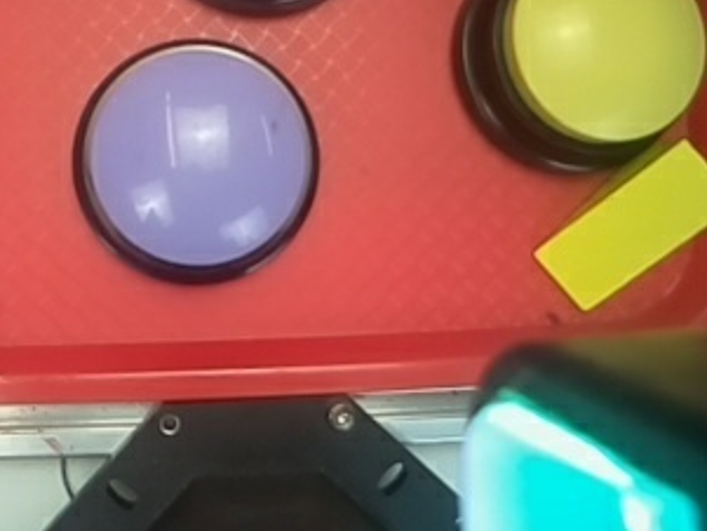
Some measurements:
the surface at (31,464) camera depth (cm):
27.8
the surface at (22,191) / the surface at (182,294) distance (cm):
7.1
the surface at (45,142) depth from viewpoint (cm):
27.1
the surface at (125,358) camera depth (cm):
27.6
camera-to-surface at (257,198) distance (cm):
26.5
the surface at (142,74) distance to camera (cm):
25.5
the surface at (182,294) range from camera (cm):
28.5
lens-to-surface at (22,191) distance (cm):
27.0
